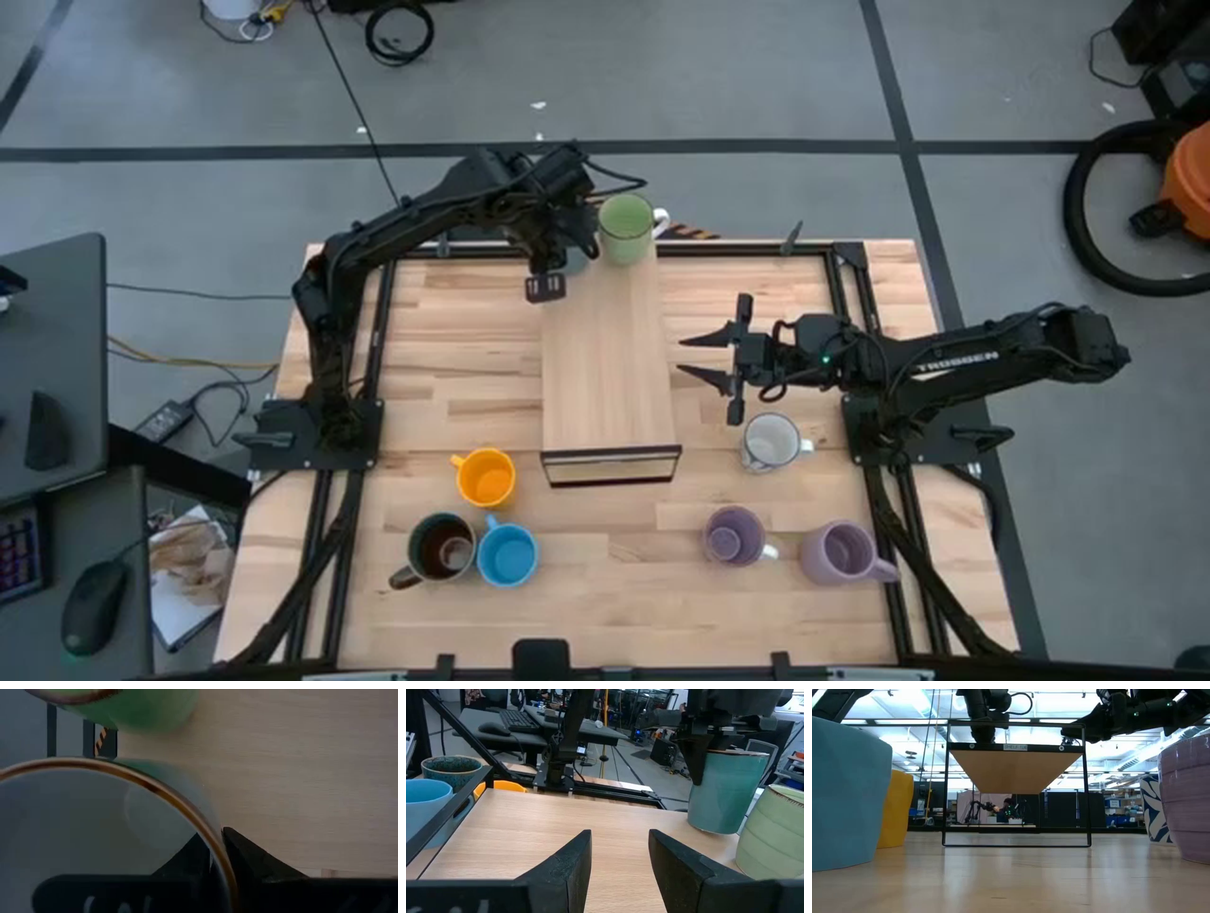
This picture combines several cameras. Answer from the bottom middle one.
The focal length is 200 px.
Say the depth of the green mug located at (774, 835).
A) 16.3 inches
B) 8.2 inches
B) 8.2 inches
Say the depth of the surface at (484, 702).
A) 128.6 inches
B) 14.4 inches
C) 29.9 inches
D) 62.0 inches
A) 128.6 inches
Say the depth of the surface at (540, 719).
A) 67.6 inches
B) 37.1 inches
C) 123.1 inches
B) 37.1 inches
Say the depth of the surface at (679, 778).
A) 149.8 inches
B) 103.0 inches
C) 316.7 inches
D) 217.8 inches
A) 149.8 inches
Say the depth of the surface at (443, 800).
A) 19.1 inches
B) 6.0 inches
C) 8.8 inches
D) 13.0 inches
D) 13.0 inches
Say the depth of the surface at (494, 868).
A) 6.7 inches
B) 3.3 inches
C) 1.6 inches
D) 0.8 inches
A) 6.7 inches
